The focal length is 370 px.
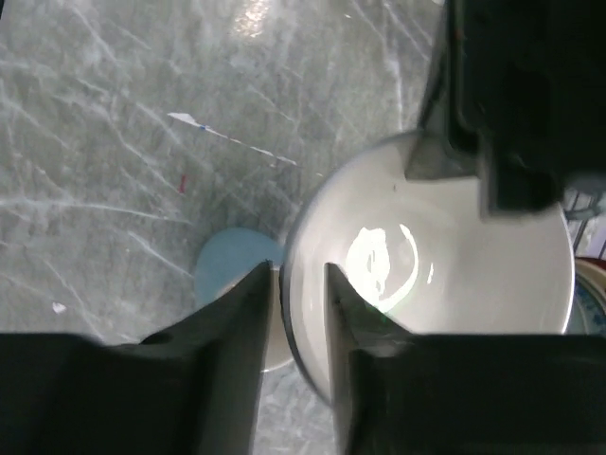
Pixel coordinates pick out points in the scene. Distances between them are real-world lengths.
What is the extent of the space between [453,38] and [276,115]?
0.761 ft

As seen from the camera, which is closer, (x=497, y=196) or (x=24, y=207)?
(x=497, y=196)

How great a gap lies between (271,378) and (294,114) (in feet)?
0.904

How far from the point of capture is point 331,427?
470 mm

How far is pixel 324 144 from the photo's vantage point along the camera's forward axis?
0.328 m

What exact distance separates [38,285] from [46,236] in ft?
0.135

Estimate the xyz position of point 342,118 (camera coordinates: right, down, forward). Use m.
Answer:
(0.028, -0.093, 0.326)

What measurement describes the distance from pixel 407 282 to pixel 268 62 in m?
0.200

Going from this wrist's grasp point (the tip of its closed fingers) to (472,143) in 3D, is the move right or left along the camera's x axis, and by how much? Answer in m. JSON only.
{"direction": "right", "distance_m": 0.042}

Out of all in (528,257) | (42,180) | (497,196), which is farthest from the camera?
(42,180)

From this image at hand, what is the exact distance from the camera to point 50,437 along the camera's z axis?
0.030 m

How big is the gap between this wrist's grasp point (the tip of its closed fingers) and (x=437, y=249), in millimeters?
76

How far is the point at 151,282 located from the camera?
1.024ft

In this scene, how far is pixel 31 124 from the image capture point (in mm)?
243

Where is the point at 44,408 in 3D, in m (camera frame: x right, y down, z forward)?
(-0.022, 0.015, 0.030)

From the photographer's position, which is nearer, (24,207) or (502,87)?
(502,87)

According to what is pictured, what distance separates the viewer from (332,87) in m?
0.312

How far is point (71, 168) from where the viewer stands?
26.0 cm

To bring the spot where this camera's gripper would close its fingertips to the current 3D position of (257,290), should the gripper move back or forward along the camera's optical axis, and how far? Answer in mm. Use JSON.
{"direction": "back", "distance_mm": 38}

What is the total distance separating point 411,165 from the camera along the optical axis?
14.5 centimetres

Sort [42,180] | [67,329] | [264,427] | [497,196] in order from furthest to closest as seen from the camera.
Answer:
1. [264,427]
2. [67,329]
3. [42,180]
4. [497,196]

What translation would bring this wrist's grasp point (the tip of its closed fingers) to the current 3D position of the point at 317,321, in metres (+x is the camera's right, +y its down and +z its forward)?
(0.008, 0.021, 0.004)

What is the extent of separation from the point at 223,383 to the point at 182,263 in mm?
263

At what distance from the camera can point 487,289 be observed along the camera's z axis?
0.567 ft

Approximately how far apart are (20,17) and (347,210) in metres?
0.234

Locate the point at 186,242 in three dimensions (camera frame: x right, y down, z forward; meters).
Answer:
(-0.104, 0.014, 0.311)

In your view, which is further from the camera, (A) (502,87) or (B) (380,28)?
(B) (380,28)
